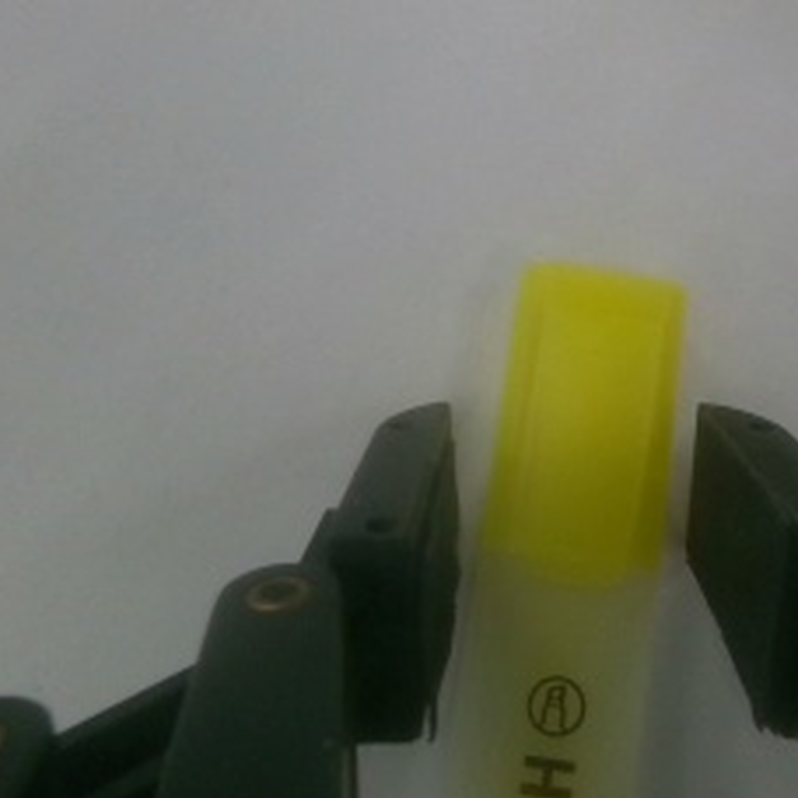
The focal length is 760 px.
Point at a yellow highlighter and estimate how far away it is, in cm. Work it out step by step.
Position in the image: (554, 649)
Edge pixels: (482, 549), (655, 569)
Span in the image = √((655 - 482)² + (569 - 549)²) = 174 px
Real span ≈ 2.1 cm
Depth = focal length · real span / span in the image = 760 · 2.1 / 174 = 9.2 cm
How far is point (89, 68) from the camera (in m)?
0.116
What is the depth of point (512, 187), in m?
0.118
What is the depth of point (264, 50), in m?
0.118
